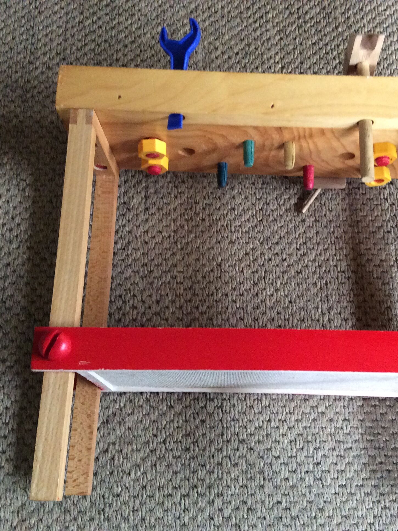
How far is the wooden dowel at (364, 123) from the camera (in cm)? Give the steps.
Endpoints: (362, 61), (367, 182)
Real size ≈ 13.6 cm
Apparent size = √((367 - 362)² + (182 - 61)²) = 121 px
Focal length ≈ 660 px
Depth = focal length × real size / apparent size = 660 × 13.6 / 121 = 74.2 cm
